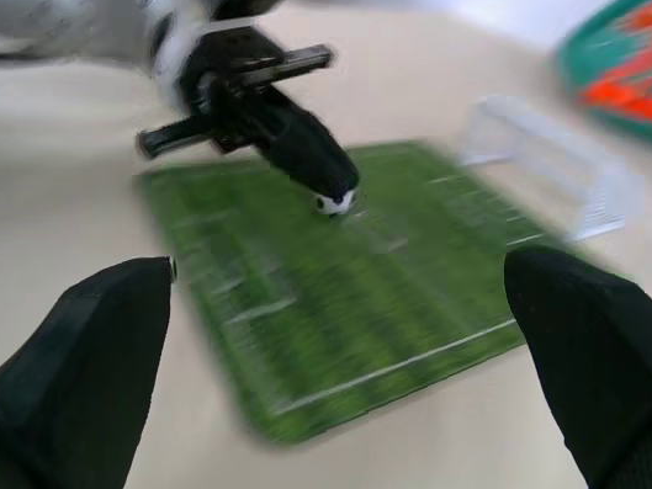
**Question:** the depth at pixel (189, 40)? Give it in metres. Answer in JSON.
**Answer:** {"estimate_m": 0.251}

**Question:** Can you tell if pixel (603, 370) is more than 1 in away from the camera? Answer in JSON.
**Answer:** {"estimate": true}

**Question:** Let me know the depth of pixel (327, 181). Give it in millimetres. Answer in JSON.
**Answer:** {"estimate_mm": 247}

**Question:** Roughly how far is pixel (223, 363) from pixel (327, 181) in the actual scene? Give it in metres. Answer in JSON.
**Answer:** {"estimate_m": 0.103}

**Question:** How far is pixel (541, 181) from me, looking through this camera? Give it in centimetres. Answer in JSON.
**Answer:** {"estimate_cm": 38.6}

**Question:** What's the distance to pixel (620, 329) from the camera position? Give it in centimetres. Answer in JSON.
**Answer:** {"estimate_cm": 6.6}

